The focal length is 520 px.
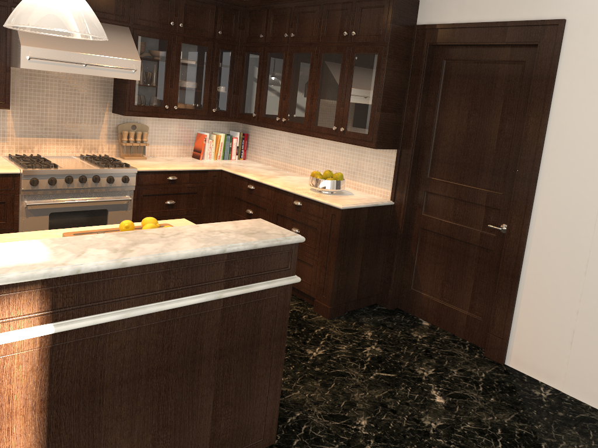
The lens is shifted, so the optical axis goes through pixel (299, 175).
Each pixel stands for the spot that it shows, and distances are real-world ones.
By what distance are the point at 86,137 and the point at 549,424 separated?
4279mm

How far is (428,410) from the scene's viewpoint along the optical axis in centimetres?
294

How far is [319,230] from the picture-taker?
13.4 ft

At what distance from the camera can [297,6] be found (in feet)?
15.4

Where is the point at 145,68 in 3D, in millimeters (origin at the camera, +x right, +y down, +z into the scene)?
(-1417, -988, 4767)

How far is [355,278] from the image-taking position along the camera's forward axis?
4.16 meters

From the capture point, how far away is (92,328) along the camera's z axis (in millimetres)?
1700

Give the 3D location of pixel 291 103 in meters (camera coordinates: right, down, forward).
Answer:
(-0.07, -0.67, 4.80)

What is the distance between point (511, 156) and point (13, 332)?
3.17 m

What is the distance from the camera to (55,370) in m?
1.66

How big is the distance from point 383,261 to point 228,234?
248cm

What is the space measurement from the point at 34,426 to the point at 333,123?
3210mm

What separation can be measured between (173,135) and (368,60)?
7.67 feet

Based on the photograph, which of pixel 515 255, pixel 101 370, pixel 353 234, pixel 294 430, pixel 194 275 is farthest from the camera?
pixel 353 234

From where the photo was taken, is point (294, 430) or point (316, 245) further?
point (316, 245)

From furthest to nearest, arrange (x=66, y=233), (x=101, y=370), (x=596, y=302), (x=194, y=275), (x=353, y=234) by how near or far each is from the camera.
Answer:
(x=353, y=234)
(x=596, y=302)
(x=66, y=233)
(x=194, y=275)
(x=101, y=370)

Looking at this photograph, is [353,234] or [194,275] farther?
[353,234]

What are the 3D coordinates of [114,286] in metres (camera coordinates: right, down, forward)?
(-0.62, 0.37, 1.73)

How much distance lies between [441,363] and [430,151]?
1586 millimetres

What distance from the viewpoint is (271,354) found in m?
2.26

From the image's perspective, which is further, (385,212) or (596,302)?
(385,212)

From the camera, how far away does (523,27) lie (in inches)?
135

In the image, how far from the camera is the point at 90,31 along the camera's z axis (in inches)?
65.2
